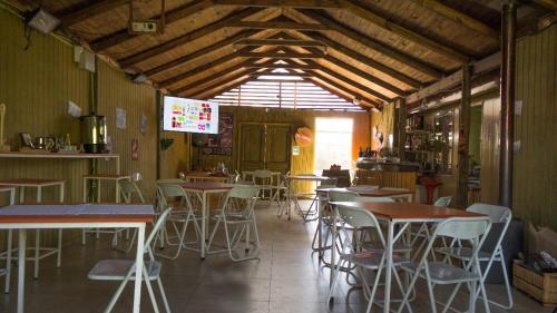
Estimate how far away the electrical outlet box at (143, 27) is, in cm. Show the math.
Edges: (129, 26), (157, 26)
True size ≈ 31.7 cm
Size in the image = 157 - 129 = 28 px
Focal length ≈ 440 px
Distance = focal length × true size / size in the image = 440 × 31.7 / 28 = 498.1 cm
